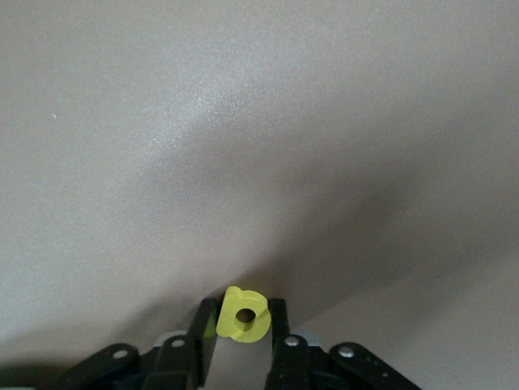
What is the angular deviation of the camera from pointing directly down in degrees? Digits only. 9
